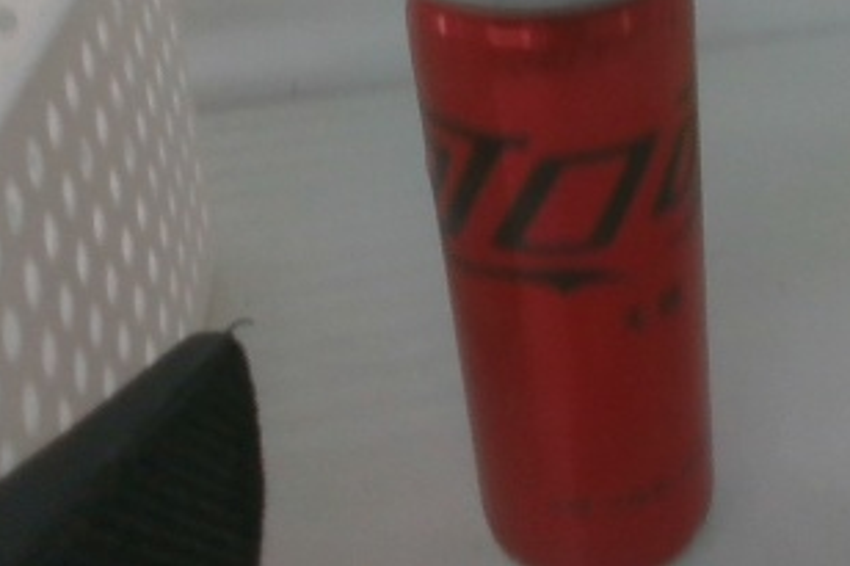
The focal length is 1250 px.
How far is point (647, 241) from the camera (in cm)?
23.8
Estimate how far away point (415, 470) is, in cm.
33.0
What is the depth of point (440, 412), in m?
0.348
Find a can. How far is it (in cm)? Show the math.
Location: (558, 233)
Edges: (443, 244), (702, 233)
Size in the image = √((702 − 443)² + (244 − 233)²) = 259 px
Physical size ≈ 5.2 cm
Distance from the camera = focal length × physical size ÷ size in the image = 1250 × 5.2 ÷ 259 = 25.1 cm
